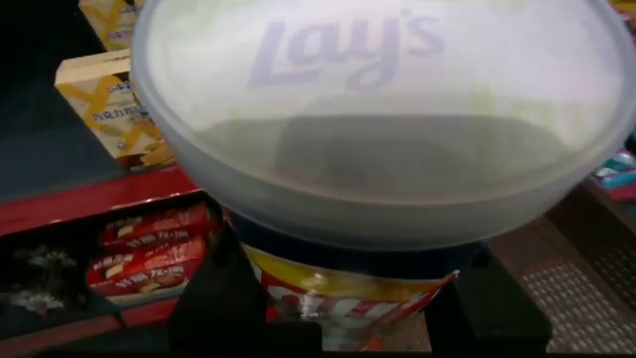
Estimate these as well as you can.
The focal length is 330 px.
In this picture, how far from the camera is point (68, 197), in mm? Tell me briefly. The z-distance from the camera to point (68, 197) is 361mm.
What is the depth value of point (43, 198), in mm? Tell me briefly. Along the camera's viewing axis, point (43, 198) is 359mm out.
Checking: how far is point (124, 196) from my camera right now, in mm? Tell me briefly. Point (124, 196) lies at roughly 368mm from the camera.
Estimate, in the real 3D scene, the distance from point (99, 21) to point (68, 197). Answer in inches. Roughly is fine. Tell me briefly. Straight-line distance, point (99, 21) to point (68, 197): 8in.
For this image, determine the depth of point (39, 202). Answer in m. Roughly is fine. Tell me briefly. Point (39, 202) is at a depth of 0.36m.
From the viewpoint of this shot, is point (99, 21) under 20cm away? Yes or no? No
